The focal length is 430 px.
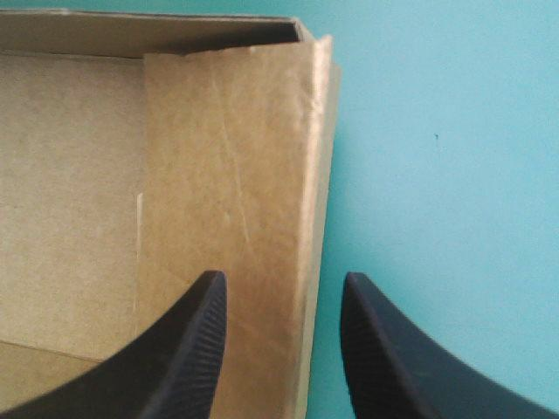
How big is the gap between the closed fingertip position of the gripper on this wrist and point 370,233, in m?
0.14

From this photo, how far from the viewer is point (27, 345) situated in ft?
0.89

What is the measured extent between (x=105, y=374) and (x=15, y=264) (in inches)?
9.94

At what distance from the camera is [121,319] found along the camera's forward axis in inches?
10.20

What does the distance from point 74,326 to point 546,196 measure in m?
0.28

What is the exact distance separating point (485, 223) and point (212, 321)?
0.634 ft

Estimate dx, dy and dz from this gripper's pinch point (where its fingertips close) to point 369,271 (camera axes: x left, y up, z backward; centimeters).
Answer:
(-5.1, -1.5, -12.6)

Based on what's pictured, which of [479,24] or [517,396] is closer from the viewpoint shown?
[517,396]

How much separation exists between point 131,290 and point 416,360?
0.711ft

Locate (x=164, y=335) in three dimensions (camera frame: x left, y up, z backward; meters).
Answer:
(0.022, -0.028, -0.084)

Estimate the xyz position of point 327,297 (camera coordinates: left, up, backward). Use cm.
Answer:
(-2.8, -6.2, -25.0)

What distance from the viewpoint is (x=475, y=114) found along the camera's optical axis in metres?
0.25

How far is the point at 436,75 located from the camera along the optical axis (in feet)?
0.84

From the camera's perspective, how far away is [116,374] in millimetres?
71

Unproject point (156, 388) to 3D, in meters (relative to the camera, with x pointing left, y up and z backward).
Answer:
(0.018, -0.030, -0.066)

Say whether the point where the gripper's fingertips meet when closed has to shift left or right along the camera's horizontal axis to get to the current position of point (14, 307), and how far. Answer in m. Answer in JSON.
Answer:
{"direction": "left", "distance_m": 0.169}

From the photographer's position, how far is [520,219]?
24.1cm

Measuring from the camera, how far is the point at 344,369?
115mm

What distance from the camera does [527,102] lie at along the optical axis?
248 mm

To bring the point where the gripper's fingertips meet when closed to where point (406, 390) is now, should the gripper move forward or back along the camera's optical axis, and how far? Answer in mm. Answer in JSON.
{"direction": "back", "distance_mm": 55}

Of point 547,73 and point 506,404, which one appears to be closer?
point 506,404

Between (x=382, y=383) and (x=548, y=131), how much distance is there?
0.22 m

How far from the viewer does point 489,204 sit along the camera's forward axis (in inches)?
9.60

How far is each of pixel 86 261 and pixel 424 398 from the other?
0.25m
